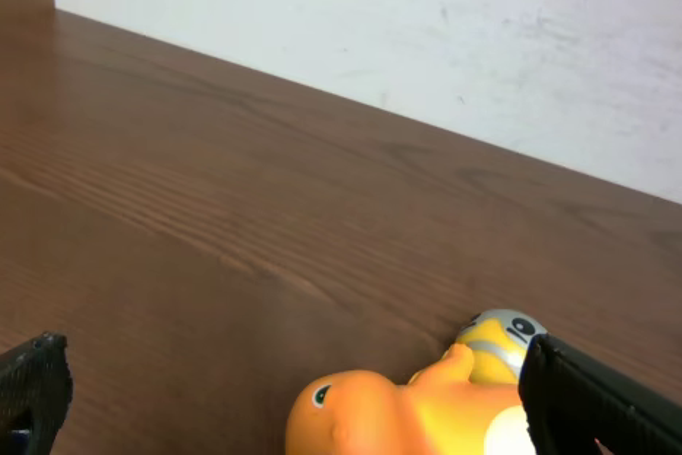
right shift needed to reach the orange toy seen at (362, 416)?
yes
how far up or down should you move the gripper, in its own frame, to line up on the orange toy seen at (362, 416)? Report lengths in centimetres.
down 9.7 cm
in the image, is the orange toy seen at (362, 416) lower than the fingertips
yes
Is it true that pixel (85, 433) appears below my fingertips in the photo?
yes
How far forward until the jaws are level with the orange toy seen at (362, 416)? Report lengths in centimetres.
around 6.5 cm
